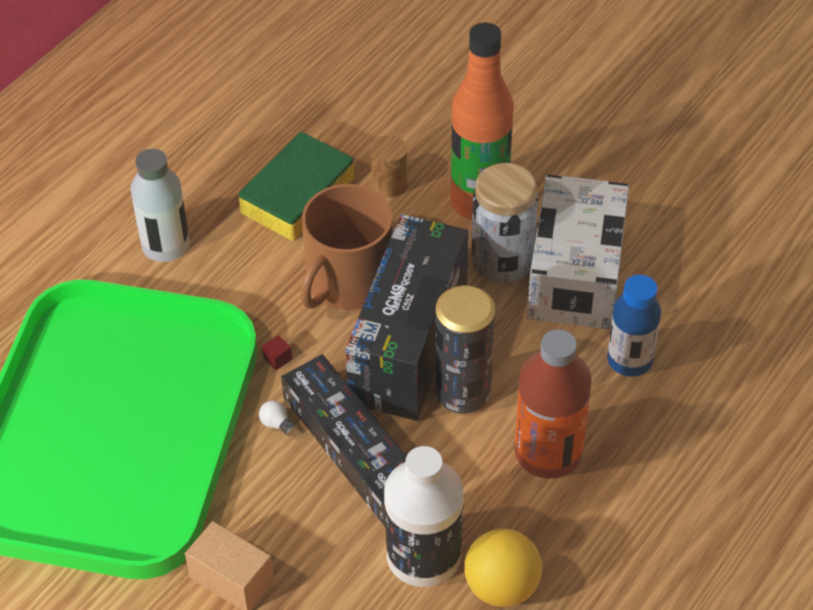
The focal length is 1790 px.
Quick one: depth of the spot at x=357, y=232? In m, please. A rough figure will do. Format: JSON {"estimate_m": 1.8}
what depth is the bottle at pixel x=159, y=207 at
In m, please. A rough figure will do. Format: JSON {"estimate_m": 1.7}
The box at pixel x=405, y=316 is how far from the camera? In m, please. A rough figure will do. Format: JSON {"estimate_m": 1.6}
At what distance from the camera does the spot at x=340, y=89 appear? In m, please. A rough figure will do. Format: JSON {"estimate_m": 2.0}
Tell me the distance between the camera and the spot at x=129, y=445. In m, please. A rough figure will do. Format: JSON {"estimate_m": 1.7}
